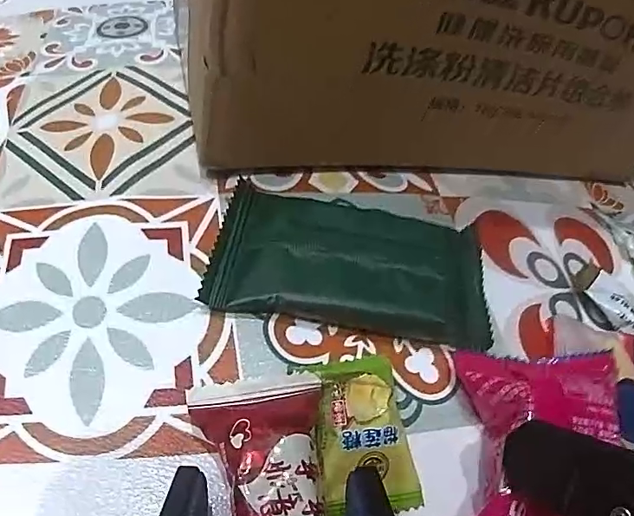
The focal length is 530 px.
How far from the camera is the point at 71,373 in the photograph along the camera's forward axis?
13.9 cm

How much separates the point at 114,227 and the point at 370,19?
11.1cm

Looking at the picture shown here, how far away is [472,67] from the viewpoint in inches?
7.18

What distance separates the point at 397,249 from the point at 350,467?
7.7cm

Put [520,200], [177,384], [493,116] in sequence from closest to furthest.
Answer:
[177,384] → [493,116] → [520,200]

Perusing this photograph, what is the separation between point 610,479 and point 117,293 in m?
0.146

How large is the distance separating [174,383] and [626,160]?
0.247m

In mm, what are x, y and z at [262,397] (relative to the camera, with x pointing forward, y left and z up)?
(130, 13, -35)

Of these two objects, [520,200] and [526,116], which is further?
[520,200]

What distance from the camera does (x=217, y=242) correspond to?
169mm

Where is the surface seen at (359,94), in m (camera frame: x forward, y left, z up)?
(0.184, -0.016, 0.058)

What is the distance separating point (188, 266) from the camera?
17.2 cm

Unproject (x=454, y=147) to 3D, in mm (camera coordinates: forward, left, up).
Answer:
(217, -58, 47)

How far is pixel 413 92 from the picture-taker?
0.187 meters

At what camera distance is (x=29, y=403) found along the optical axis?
0.131 metres

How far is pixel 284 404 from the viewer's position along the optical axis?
128mm

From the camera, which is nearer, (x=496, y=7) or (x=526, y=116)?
(x=496, y=7)

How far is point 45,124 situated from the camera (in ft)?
0.684

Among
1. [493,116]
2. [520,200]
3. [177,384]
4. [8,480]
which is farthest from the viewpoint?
[520,200]

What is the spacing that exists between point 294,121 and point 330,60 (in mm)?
28

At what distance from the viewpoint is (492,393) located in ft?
0.483

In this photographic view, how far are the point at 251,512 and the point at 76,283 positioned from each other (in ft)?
0.312

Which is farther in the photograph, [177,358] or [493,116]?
[493,116]
